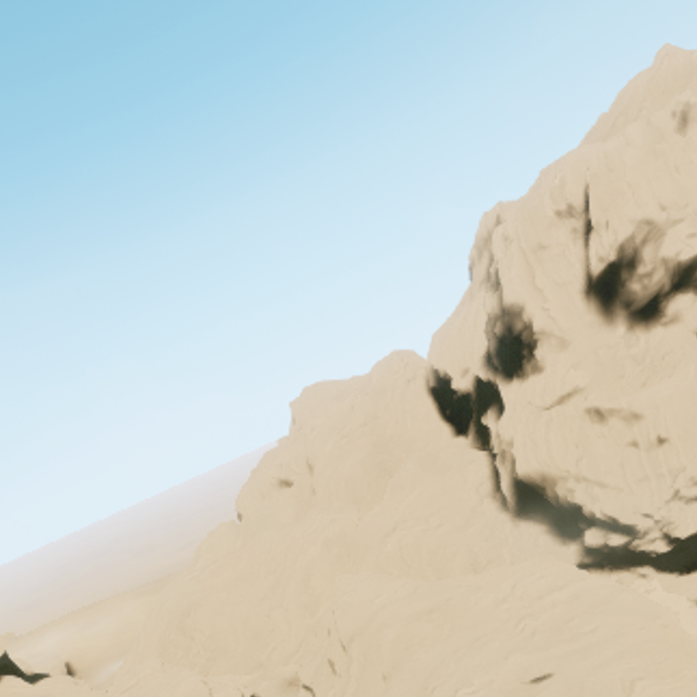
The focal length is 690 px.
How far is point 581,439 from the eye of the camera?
69206 mm

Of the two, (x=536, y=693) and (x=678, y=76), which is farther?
(x=678, y=76)

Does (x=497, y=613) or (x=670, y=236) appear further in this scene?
(x=670, y=236)

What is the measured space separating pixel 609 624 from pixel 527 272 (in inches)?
1383

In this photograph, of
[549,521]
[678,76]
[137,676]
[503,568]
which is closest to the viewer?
[137,676]

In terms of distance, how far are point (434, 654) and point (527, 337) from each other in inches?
1468

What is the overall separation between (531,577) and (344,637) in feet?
50.4

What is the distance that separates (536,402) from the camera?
73.9 meters

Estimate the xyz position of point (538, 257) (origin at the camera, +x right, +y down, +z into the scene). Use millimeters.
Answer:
(18265, -8569, 72073)

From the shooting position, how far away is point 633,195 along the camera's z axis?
225ft

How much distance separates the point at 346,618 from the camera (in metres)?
53.3

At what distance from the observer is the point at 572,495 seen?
70.4 meters

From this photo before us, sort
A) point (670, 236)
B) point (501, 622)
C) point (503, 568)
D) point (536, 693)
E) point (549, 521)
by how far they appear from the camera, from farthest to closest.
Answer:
point (549, 521) → point (670, 236) → point (503, 568) → point (501, 622) → point (536, 693)

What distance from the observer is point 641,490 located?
67.5m

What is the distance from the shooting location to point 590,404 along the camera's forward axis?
225 ft

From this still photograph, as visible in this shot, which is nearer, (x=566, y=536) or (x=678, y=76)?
(x=566, y=536)

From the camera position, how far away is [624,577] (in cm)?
6948

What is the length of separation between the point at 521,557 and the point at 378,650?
3016 cm

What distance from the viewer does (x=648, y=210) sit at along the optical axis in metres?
69.1

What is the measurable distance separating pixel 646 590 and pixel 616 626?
835 inches

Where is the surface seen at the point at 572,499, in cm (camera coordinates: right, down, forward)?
(2171, 1527, 7046)

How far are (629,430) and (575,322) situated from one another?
11885 mm

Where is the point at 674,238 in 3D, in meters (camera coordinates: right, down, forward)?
(30.51, -10.06, 71.33)
